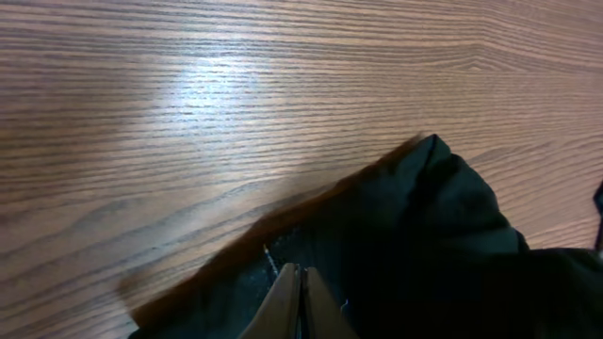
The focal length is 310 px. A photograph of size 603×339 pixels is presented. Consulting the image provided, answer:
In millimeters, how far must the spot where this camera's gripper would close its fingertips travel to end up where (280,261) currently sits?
134

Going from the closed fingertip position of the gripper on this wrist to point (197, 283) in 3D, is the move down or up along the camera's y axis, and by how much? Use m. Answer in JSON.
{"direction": "down", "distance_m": 0.044}

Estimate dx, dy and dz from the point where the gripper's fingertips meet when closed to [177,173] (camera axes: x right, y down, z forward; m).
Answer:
(-0.077, -0.032, 0.094)

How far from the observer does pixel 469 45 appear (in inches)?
10.83

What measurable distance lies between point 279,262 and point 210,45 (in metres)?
0.153

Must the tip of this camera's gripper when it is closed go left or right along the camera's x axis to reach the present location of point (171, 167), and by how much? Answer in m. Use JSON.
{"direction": "left", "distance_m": 0.079}

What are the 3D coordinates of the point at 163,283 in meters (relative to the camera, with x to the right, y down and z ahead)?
(-0.091, 0.074, 0.199)

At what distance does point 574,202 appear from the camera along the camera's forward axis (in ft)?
1.384

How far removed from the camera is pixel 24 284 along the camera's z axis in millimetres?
166

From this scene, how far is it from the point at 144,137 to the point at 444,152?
237 mm

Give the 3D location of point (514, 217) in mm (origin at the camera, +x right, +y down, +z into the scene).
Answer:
(255, 56, 365)

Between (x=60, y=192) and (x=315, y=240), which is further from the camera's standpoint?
(x=315, y=240)

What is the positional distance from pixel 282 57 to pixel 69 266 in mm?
180

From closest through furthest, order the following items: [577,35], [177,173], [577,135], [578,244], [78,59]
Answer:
[78,59] < [177,173] < [577,35] < [577,135] < [578,244]

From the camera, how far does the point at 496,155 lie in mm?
324

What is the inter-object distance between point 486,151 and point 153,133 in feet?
1.018

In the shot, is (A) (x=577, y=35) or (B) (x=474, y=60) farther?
(A) (x=577, y=35)

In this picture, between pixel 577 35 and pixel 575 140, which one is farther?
pixel 575 140

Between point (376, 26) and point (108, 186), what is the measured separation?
211mm

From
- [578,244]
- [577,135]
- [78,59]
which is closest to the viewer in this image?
[78,59]

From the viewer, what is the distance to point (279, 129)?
0.697 ft

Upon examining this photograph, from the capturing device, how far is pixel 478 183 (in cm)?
27.0

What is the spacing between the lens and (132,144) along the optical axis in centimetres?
17.5

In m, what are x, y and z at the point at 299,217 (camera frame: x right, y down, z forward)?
(-0.003, 0.035, 0.233)

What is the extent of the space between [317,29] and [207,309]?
8.00 inches

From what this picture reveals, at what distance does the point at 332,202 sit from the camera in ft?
0.791

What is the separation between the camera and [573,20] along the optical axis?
1.098 ft
